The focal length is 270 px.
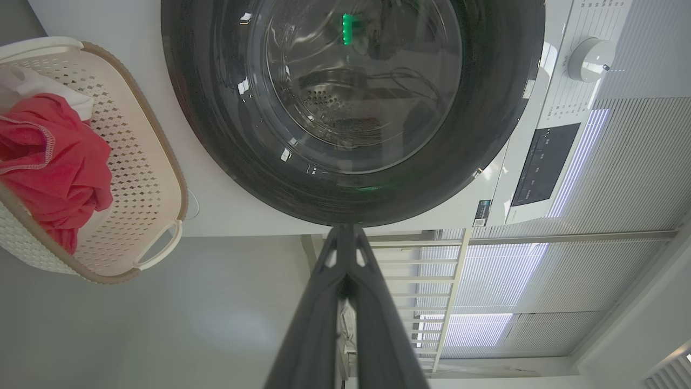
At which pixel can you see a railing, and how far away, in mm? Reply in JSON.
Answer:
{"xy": [455, 280], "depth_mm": 1902}

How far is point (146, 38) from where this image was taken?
0.353 m

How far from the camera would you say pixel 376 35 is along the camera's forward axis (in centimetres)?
37.4

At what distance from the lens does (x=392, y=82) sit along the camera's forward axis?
1.322 ft

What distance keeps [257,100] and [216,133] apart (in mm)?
80

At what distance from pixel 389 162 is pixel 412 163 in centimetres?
4.2

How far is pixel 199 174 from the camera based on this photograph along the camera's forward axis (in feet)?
1.577

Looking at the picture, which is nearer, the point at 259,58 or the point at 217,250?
the point at 259,58

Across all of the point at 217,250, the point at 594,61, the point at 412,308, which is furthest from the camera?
the point at 412,308

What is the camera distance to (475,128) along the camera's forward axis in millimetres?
369

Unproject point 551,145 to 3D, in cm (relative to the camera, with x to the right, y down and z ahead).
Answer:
(31.6, -6.7, 39.5)

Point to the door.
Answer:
[502,124]

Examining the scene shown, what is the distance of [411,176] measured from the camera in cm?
42.0

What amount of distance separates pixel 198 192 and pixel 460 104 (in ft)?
1.597

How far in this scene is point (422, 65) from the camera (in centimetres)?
38.2

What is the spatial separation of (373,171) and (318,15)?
24.3 cm

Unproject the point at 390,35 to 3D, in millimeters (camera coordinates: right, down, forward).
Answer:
(62, -219, 371)

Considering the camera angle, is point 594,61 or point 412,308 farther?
point 412,308

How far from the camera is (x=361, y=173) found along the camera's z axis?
428 mm
